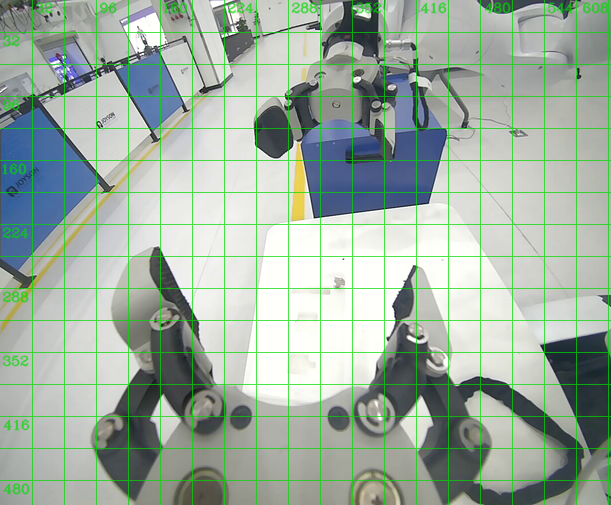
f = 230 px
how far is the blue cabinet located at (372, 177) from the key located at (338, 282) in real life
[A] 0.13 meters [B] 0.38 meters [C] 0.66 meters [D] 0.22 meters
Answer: [B] 0.38 meters
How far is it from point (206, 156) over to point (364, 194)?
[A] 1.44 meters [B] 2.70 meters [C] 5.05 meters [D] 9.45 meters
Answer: [B] 2.70 meters
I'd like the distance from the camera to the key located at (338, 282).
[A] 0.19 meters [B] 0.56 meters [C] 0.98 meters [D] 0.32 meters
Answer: [B] 0.56 meters
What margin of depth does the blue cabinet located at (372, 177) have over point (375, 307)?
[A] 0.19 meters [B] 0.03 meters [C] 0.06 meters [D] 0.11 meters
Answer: [A] 0.19 meters
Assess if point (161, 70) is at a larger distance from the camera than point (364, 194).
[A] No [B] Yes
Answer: [B] Yes
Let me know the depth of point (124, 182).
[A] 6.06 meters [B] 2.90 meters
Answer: [B] 2.90 meters
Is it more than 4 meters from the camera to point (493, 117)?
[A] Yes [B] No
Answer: [B] No
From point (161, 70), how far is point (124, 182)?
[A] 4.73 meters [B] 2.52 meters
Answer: [B] 2.52 meters
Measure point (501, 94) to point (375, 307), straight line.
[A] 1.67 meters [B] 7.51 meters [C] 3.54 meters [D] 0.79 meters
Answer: [C] 3.54 meters
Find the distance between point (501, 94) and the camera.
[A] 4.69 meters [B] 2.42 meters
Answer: [B] 2.42 meters
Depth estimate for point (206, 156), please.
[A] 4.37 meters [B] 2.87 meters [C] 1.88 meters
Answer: [B] 2.87 meters
